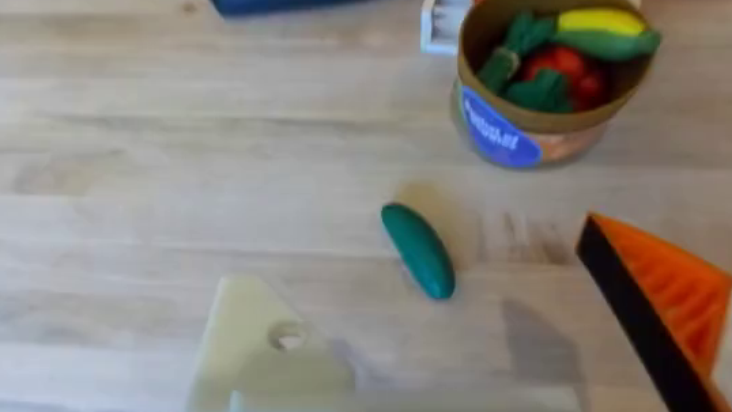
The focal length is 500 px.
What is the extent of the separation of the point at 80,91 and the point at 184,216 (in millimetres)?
203

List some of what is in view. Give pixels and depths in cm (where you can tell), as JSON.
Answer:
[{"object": "plain white holder", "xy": [260, 361]}, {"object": "dark green vegetable", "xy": [417, 249], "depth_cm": 38.5}]

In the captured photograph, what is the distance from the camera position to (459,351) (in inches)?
14.94

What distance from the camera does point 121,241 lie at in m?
0.439

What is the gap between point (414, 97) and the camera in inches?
18.95

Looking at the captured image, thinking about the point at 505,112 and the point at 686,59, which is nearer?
the point at 505,112

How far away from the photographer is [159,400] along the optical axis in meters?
0.381

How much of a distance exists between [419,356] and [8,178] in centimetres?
42.9

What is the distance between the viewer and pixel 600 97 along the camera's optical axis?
40.2 centimetres

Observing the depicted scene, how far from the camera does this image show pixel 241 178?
45.7 centimetres

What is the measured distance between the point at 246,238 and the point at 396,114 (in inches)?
7.15

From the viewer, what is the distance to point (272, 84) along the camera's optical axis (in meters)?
0.502

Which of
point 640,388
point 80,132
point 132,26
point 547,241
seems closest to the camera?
point 640,388

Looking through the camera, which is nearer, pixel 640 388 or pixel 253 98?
pixel 640 388

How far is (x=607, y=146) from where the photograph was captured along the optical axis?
443mm

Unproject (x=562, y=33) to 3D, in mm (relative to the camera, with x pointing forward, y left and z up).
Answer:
(407, -158, 139)

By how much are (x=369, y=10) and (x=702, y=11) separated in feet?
1.080

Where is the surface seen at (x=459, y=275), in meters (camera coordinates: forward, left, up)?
(0.403, -0.075, -0.056)
